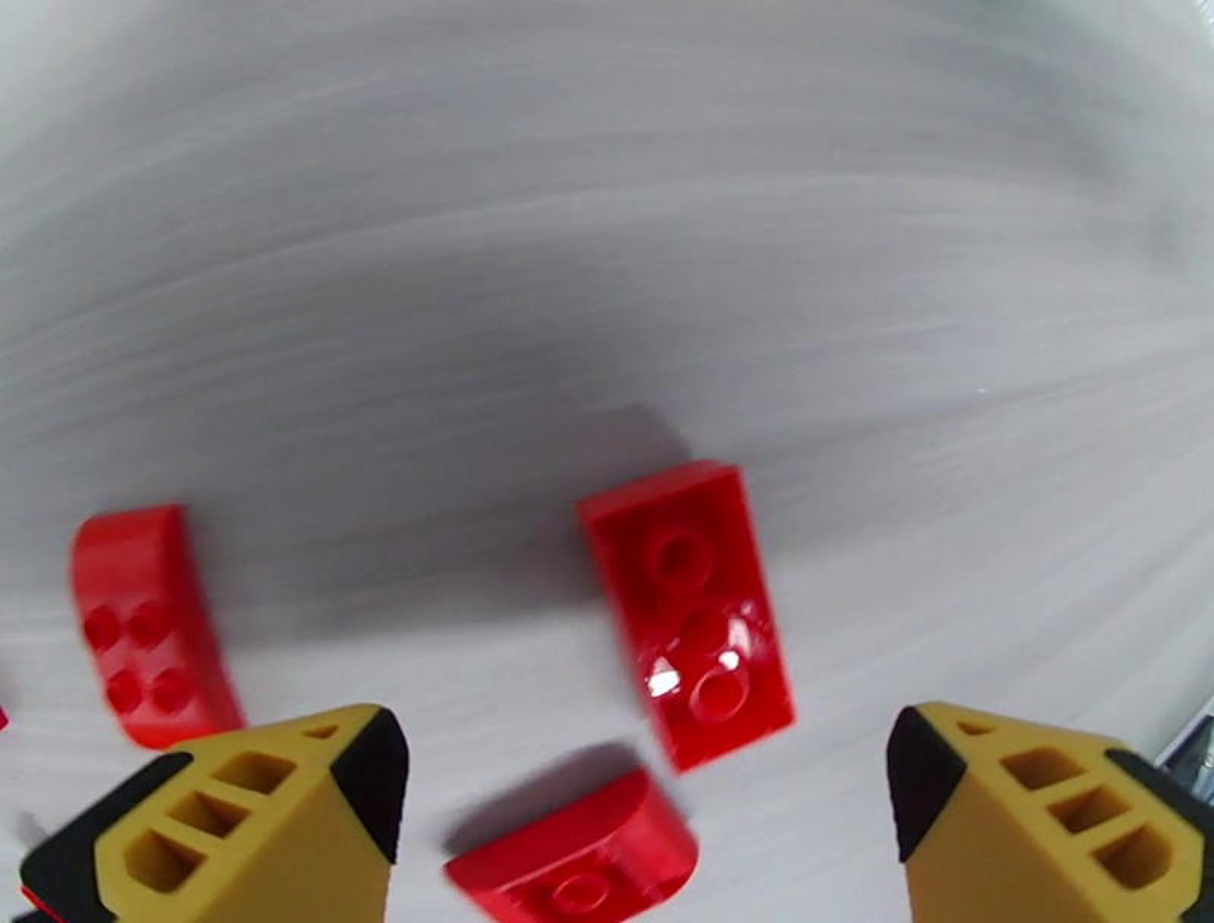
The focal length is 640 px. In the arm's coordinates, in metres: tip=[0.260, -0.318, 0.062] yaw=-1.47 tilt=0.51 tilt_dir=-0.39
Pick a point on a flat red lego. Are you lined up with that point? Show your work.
Flat red lego: pixel (686, 609)
Where the gripper would land: (574, 653)
Offset right in the image ≈ 0.019 m
Offset up in the image ≈ 0.016 m
Image right, in the arm's axes = (cos(yaw), sin(yaw)) = (cos(-1.47), sin(-1.47)) = (0.101, -0.995)
Image up, in the arm's axes = (-sin(yaw), cos(yaw)) = (0.995, 0.101)
Move = offset right * image right + offset up * image up = 0.019 * (0.101, -0.995) + 0.016 * (0.995, 0.101) = (0.018, -0.017) m
Target = tip + move = (0.260, -0.318) + (0.018, -0.017) = (0.278, -0.335) m
Length of the move = sqrt(0.018^2 + (-0.017)^2) = 0.025 m
Lined up (within 0.02 m)? 0.025 >= 0.02, so no
